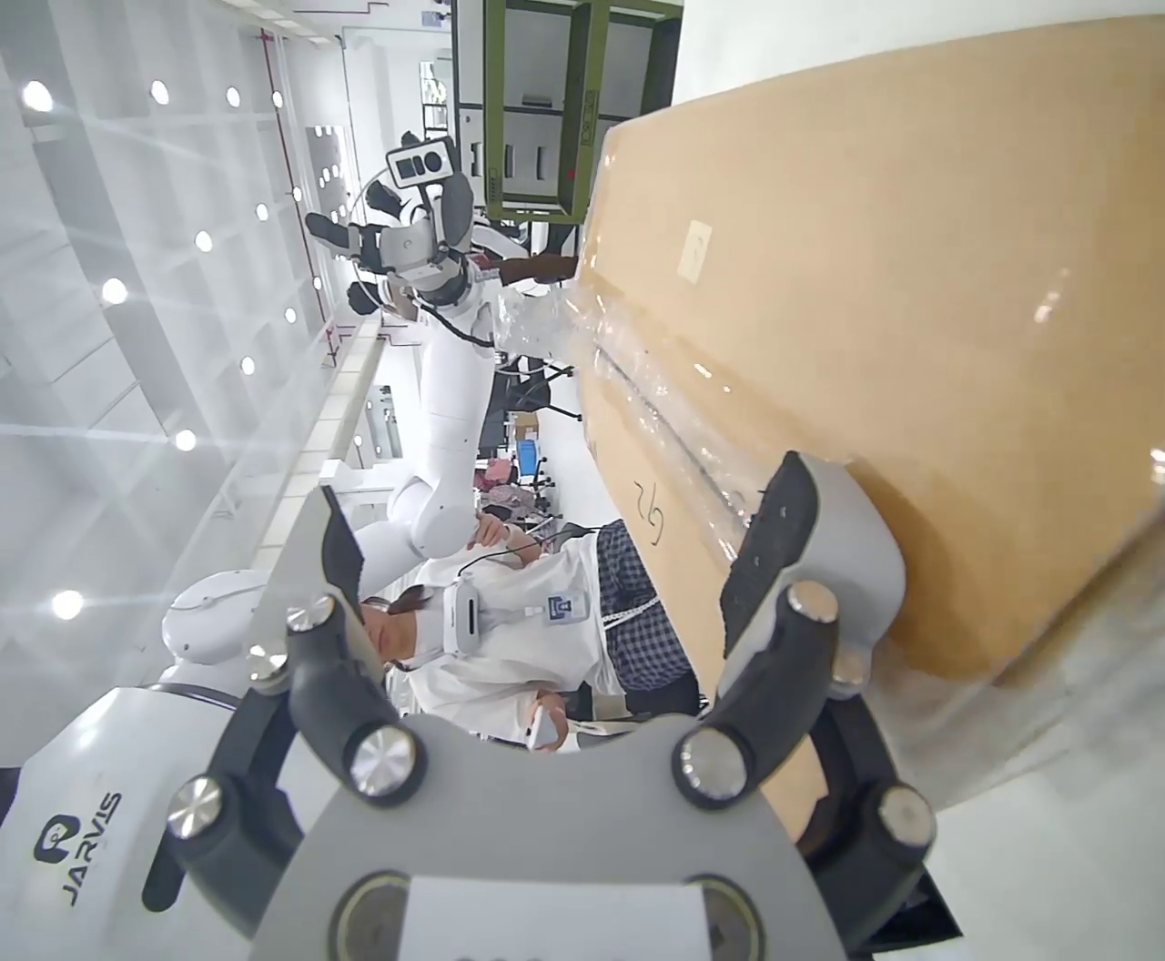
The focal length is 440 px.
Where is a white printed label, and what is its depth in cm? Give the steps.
Location: (697, 241)
Opposite edges: (686, 279), (702, 222)
Size in pixels = √((702 − 686)² + (279 − 222)²) = 59 px
Actual size ≈ 2.1 cm
Depth = focal length × actual size / size in pixels = 440 × 2.1 / 59 = 15.7 cm
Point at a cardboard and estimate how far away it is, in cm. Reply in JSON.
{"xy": [899, 265], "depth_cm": 8.1}
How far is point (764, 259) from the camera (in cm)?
12.2
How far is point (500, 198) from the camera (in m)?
1.607
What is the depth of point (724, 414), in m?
0.150
